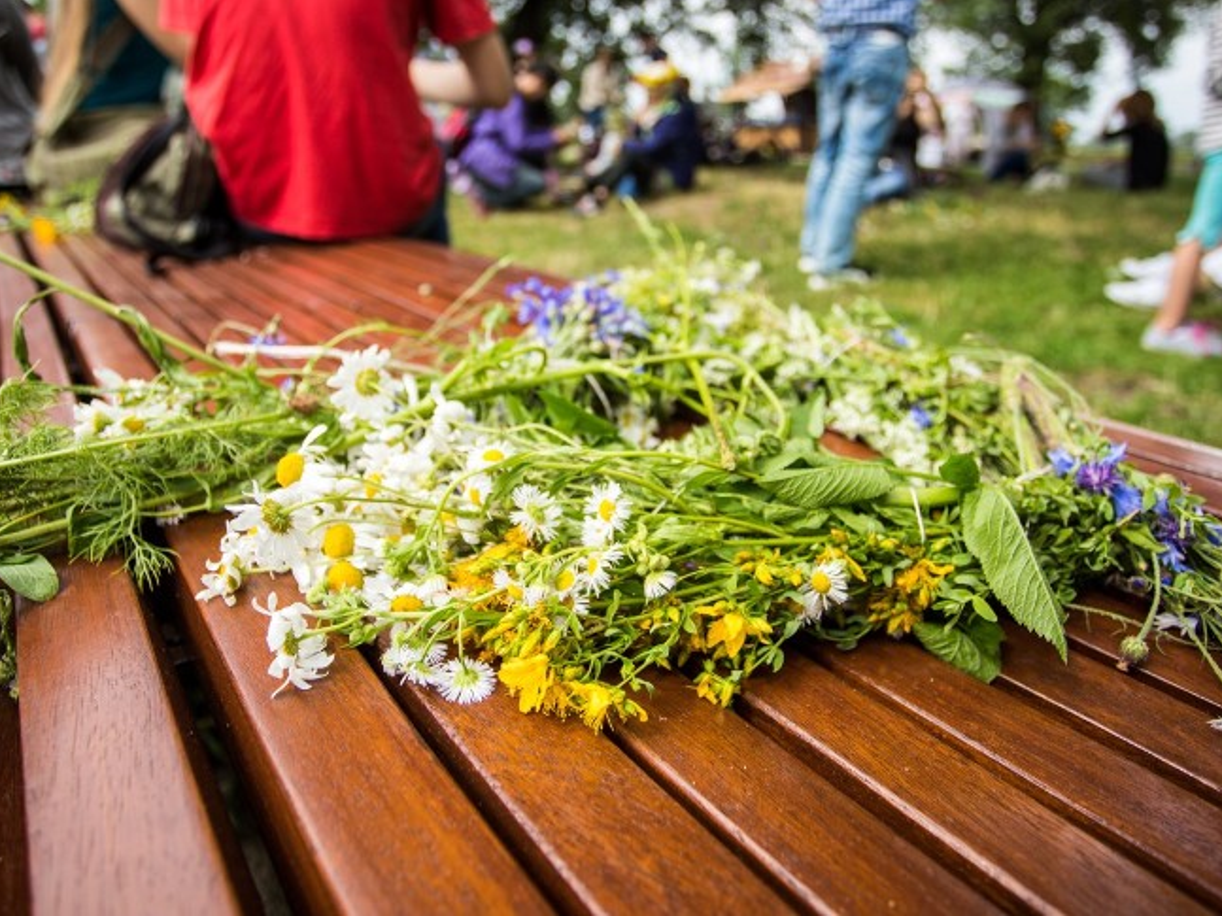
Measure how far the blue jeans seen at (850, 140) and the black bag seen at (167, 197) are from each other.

2.29 m

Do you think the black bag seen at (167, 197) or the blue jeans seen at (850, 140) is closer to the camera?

the black bag

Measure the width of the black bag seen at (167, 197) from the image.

0.29 m

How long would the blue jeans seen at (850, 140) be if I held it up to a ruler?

0.87 m

